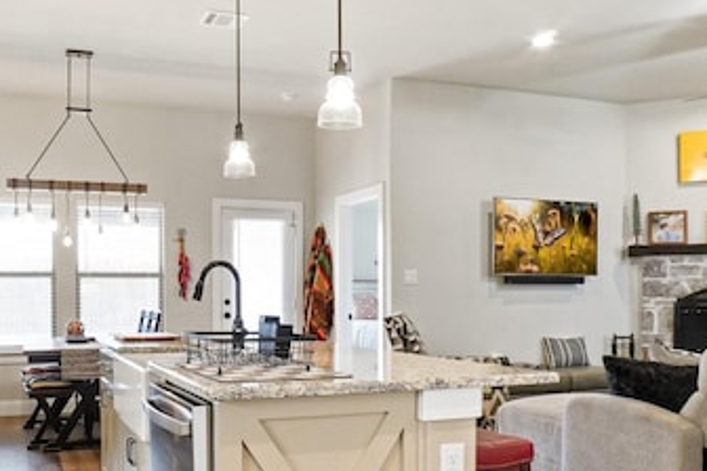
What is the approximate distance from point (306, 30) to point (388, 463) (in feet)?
12.2

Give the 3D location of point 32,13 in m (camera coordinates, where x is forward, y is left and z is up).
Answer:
(4.50, 2.10, 1.45)

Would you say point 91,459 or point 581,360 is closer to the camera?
point 91,459

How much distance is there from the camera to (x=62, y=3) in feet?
14.3

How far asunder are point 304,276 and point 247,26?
312 cm

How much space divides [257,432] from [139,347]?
5.29ft

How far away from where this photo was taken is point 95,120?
663cm

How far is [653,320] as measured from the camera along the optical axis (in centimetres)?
744

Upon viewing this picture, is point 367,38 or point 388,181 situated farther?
point 388,181

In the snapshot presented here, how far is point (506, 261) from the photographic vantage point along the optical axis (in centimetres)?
676

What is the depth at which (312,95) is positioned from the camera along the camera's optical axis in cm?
674

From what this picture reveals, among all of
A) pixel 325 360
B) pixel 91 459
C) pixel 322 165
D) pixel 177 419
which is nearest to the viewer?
pixel 177 419

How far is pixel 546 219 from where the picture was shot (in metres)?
7.01

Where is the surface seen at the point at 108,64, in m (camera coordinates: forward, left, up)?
(5.58, 1.98, 1.37)

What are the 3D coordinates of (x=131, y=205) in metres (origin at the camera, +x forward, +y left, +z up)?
(6.72, 2.19, 0.30)

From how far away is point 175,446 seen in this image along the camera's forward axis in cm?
202

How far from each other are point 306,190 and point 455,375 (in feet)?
18.2

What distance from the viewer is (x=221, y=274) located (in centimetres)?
724

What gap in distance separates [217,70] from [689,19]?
136 inches

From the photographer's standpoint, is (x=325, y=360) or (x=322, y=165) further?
(x=322, y=165)

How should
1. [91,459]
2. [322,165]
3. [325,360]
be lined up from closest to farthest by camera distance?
[325,360], [91,459], [322,165]

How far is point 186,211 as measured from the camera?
6965 mm

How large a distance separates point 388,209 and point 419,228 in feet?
1.13
